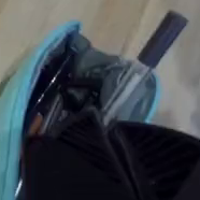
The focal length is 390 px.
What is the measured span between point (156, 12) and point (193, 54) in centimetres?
6.4

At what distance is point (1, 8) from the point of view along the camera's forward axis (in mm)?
384

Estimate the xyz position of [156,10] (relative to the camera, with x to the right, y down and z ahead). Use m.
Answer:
(0.062, -0.103, 0.470)

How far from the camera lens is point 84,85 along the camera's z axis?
37.0 centimetres

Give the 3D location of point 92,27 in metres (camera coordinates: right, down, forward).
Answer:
(-0.008, -0.078, 0.426)

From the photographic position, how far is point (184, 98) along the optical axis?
0.453 metres

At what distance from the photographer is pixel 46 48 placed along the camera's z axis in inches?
11.36

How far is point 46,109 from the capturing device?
0.342 m

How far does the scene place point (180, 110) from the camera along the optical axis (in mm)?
445

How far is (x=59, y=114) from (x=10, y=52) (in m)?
0.084

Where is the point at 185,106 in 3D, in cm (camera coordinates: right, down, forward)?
(8.9, 0.6, 45.1)

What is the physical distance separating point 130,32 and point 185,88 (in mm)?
85

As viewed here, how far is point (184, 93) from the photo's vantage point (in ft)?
1.490

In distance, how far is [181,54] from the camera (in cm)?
46.8

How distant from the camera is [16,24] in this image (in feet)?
1.269
